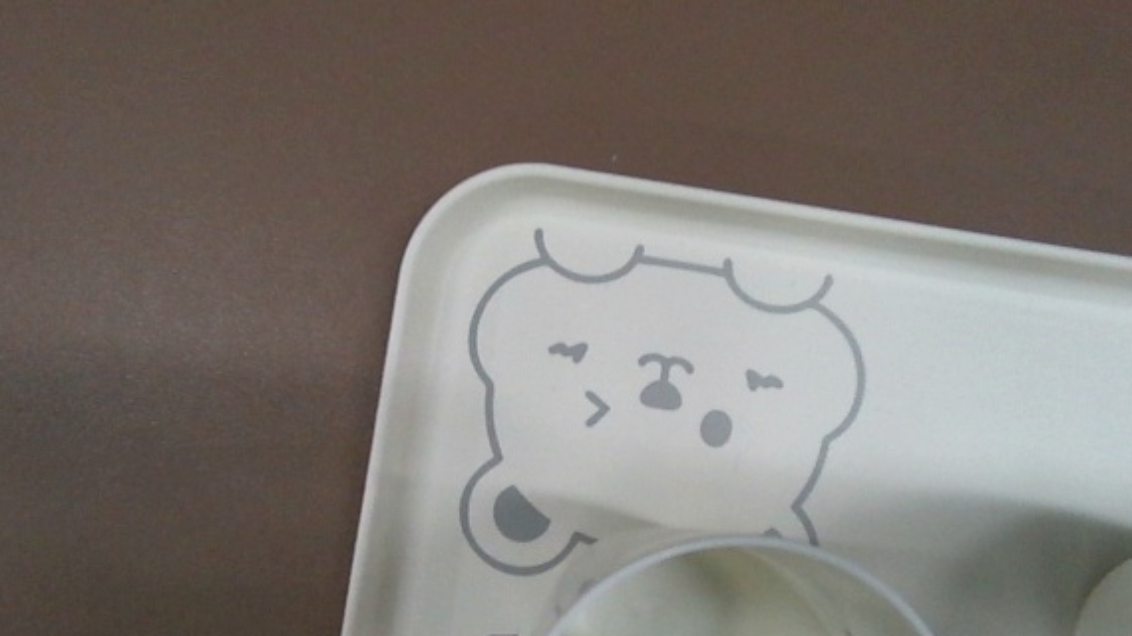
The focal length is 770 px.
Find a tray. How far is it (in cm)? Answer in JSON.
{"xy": [943, 406], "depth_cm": 19.9}
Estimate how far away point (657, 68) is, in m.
0.206
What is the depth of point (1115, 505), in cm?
19.8
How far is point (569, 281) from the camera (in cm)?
20.1
